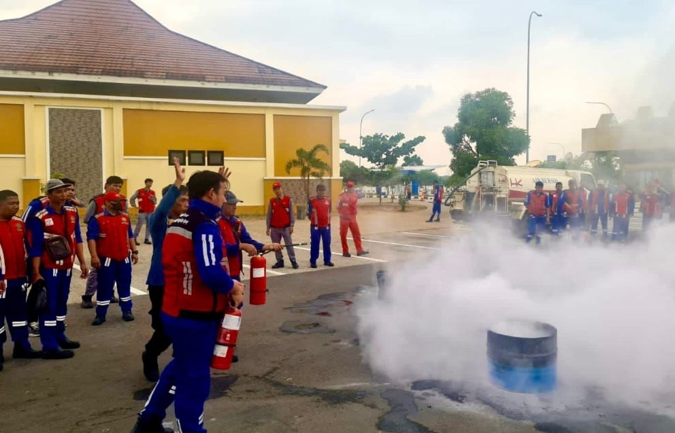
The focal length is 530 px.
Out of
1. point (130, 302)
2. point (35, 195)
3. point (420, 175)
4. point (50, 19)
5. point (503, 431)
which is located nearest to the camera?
point (503, 431)

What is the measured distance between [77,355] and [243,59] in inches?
907

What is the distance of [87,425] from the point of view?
3.79 metres

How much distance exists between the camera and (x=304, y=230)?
18.1 metres

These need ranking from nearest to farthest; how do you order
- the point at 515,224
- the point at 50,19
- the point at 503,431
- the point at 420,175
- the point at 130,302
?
the point at 503,431
the point at 130,302
the point at 515,224
the point at 50,19
the point at 420,175

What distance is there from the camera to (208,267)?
3.02 metres

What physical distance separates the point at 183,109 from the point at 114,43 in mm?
6074

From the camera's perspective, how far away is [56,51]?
75.8 feet

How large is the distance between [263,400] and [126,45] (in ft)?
80.9

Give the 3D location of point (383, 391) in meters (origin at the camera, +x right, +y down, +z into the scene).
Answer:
(0.37, 1.41, 4.28)

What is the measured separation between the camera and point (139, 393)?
443 centimetres

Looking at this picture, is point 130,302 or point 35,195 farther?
point 35,195

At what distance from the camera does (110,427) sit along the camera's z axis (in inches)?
148

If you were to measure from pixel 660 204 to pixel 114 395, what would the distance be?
1414cm

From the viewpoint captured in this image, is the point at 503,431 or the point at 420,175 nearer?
the point at 503,431

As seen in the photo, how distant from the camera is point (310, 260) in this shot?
11.3 metres

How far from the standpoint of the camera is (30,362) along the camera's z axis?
205 inches

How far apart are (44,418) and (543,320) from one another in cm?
446

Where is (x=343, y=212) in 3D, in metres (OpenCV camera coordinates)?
(0.14, -0.09, 11.91)

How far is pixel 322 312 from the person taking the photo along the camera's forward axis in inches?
284

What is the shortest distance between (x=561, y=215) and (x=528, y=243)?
162cm

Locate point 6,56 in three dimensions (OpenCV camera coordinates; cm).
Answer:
(-1359, -659, 2181)

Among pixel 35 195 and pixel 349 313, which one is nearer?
pixel 349 313
